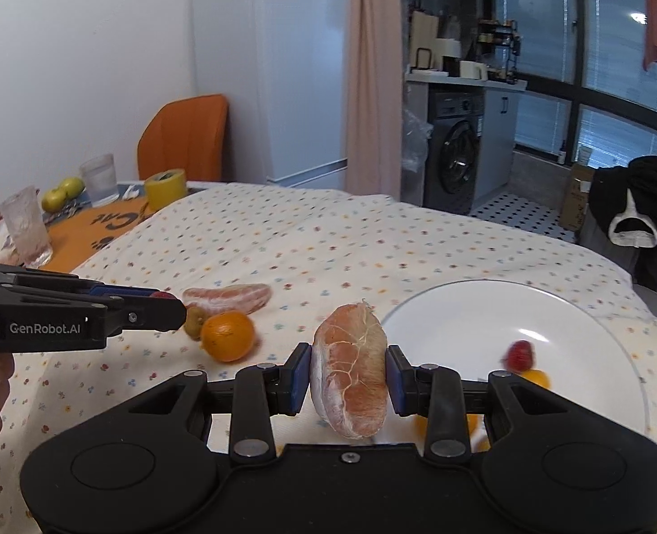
Query: The plate at pixel x=579, y=316 or the pomelo segment at pixel x=349, y=372, farther from camera?
Result: plate
Query: Check: the spot at x=209, y=316 nearer than 100 millimetres to camera?
Result: no
Query: Please report the distance between the lens and the spot at x=130, y=208. (in millimeters)
Result: 575
Query: Checking: how far is the spot at x=511, y=219 from my camera right now in millimeters?
Result: 2055
Query: Compared with the spot at x=522, y=51, is the spot at x=551, y=377 closer to the camera?
Result: yes
Query: The spot at x=209, y=316 is how far from the plate at pixel x=579, y=316 in millimeters?
Result: 320
Query: Distance of the spot at x=457, y=287 from camera < 400 millimetres?
Result: yes
